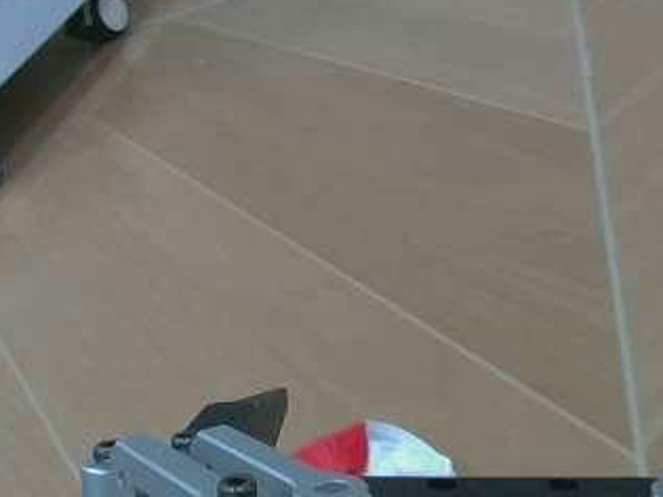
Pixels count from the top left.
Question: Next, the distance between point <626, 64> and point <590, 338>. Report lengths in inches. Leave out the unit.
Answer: 8.1

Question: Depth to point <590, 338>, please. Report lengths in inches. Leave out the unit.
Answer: 11.9

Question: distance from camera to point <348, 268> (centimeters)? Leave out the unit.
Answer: 39.9

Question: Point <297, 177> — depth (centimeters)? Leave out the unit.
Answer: 48.9

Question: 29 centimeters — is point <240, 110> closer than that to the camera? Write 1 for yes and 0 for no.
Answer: 0

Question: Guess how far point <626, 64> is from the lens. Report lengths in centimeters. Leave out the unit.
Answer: 44.1

